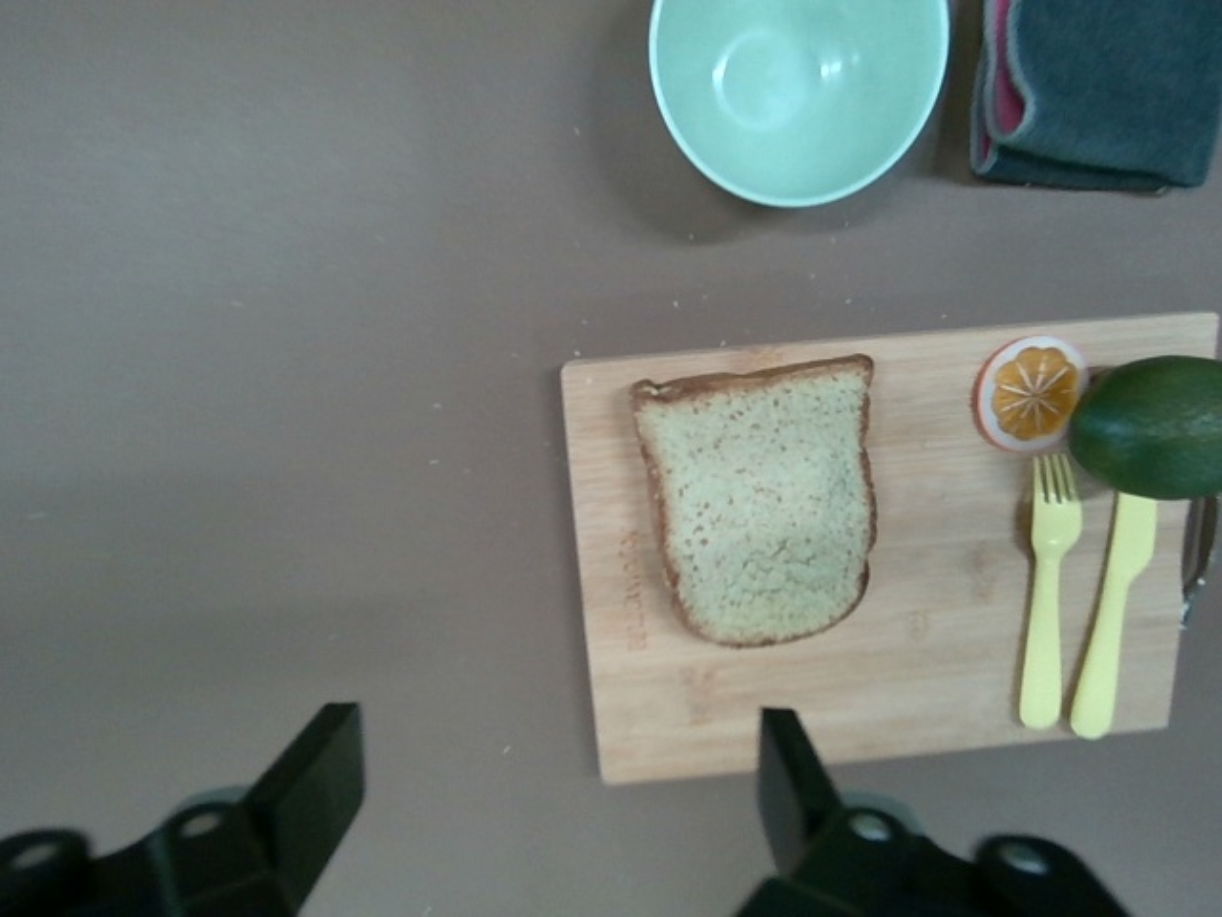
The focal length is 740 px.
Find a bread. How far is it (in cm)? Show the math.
Pixel: (757, 463)
Endpoints: (750, 373), (782, 641)
Size in the image = √((782 − 750)² + (641 − 373)²) = 270 px
Physical size ≈ 14.1 cm
Distance = focal length × physical size / size in the image = 740 × 14.1 / 270 = 38.6 cm
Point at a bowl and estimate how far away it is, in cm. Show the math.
Pixel: (791, 100)
Endpoints: (659, 103), (932, 103)
Size in the image = 932 − 659 = 273 px
Physical size ≈ 11.0 cm
Distance = focal length × physical size / size in the image = 740 × 11.0 / 273 = 29.8 cm
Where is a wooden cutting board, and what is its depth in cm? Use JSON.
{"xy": [913, 677], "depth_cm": 40.8}
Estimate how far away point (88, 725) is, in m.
0.41
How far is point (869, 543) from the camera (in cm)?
37.8
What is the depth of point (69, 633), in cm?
39.6
